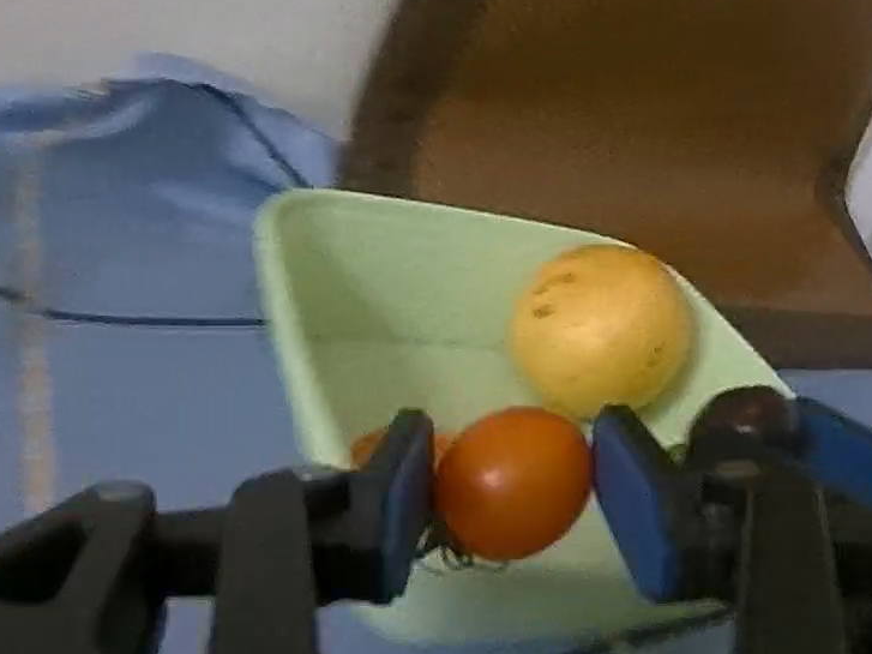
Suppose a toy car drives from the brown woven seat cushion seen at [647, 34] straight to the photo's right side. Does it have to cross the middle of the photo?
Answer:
no
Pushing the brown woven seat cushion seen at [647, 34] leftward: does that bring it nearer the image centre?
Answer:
yes
